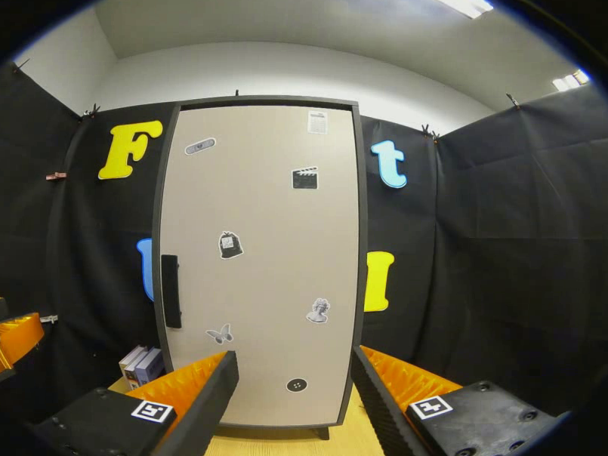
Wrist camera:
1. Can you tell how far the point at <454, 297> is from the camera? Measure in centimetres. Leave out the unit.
89
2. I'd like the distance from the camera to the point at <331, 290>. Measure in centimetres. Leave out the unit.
35
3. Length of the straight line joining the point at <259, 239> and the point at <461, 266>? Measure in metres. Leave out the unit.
0.95
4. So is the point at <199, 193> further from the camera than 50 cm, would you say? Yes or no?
No.
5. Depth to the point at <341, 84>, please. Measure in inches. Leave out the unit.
47
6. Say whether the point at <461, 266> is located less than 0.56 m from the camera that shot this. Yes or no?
No.
